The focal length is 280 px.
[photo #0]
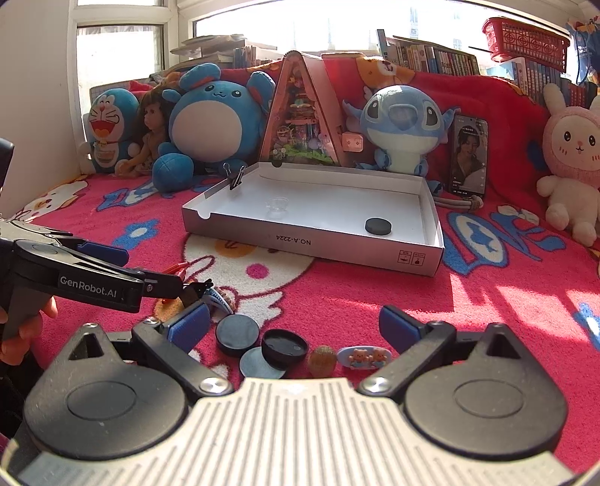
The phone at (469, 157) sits 442 mm from the camera.
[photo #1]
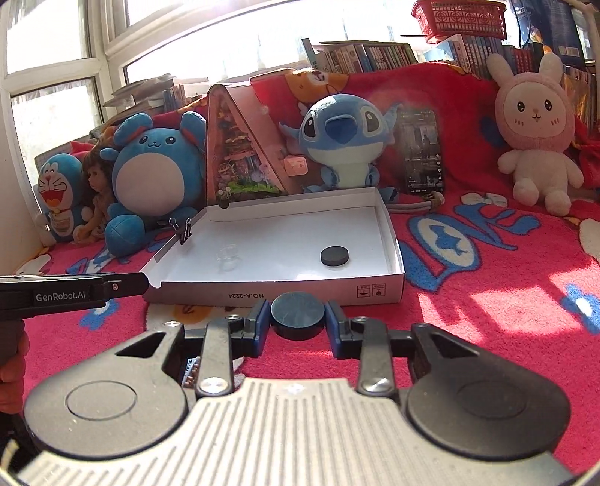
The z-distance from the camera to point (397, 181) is 480 mm.
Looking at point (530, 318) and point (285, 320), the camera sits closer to point (285, 320).
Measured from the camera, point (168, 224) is 533 mm away.
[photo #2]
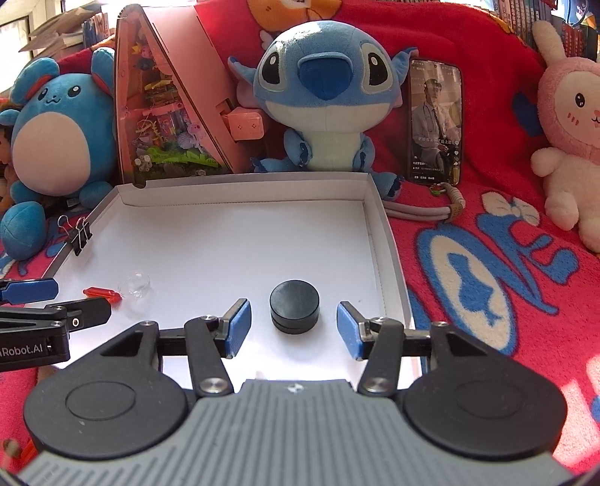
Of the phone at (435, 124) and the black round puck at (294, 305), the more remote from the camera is the phone.
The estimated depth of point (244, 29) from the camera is 284 mm.
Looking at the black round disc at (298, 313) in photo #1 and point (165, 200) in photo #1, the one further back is point (165, 200) in photo #1.
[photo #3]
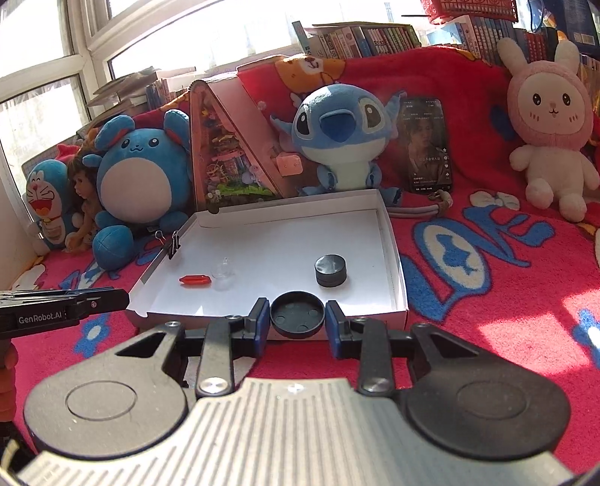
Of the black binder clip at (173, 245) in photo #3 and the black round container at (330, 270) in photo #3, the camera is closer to the black round container.
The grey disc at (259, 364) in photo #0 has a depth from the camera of 174 mm.
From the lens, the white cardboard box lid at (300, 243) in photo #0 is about 289 mm away.
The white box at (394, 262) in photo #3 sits 272 mm from the camera.
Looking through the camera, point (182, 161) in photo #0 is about 463 mm away.
